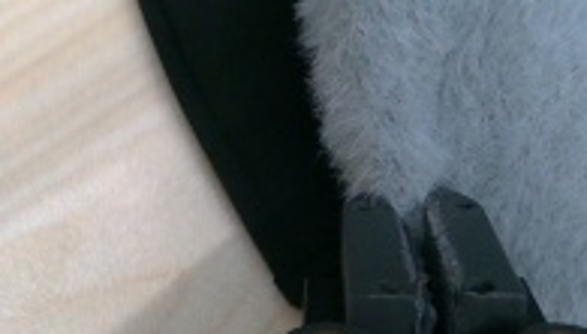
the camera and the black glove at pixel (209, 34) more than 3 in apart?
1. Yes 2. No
1
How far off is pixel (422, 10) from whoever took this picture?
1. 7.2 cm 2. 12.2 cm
2
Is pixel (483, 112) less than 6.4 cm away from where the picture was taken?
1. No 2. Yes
1
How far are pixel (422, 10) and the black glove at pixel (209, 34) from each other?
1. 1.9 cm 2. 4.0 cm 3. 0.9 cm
2
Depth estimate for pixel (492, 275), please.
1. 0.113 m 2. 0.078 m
2
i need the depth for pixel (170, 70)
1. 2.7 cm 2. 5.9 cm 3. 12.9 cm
3
